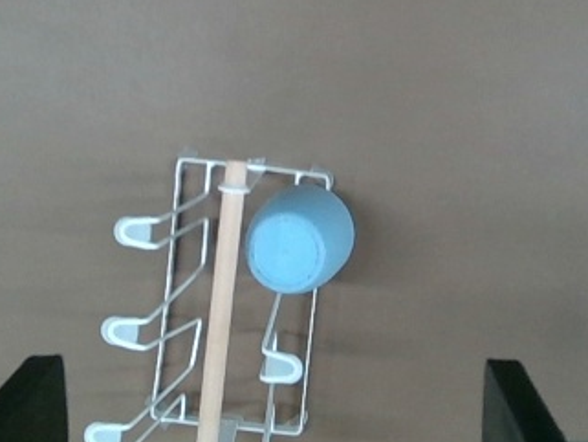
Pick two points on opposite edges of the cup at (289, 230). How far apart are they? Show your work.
Physical size ~ 6.6 cm
Opposite edges: (264, 205), (334, 275)
Apparent size = sqrt((334 - 264)**2 + (275 - 205)**2) = 99 px
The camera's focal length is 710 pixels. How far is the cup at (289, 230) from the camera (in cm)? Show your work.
Depth = focal length * physical size / apparent size = 710 * 6.6 / 99 = 47.3 cm
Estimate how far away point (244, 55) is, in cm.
62.1
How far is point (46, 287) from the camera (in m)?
0.623
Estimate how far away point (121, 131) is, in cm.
62.2
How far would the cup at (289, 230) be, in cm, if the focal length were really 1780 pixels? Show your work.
Depth = focal length * physical size / apparent size = 1780 * 6.6 / 99 = 118.7 cm
